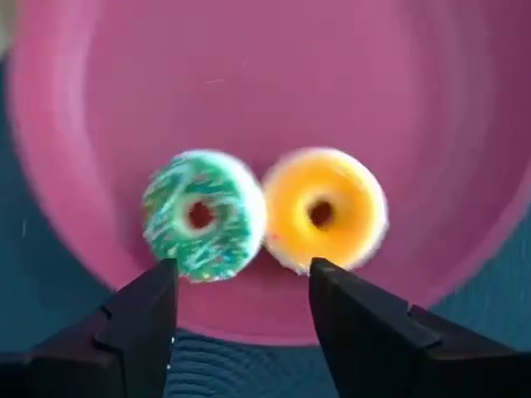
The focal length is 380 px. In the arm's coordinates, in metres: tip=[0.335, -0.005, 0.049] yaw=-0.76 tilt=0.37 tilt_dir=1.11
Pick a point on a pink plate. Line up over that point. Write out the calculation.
Pink plate: at (299, 69)
Going straight down, the gripper lands at: (248, 257)
Gap right in the picture ≈ 0.020 m
Gap up in the picture ≈ 0.077 m
Picture right, in the arm's axes = (cos(yaw), sin(yaw)) = (cos(-0.76), sin(-0.76)) = (0.725, -0.689)
Picture up, in the arm's axes = (-sin(yaw), cos(yaw)) = (0.689, 0.725)
Move = gap right * picture right + gap up * picture up = 0.020 * (0.725, -0.689) + 0.077 * (0.689, 0.725) = (0.068, 0.042) m
Goal = tip + move = (0.335, -0.005) + (0.068, 0.042) = (0.403, 0.037) m
Length of the move = sqrt(0.068^2 + 0.042^2) = 0.080 m
Lined up before the move (within 0.02 m)? 0.080 >= 0.02, so no
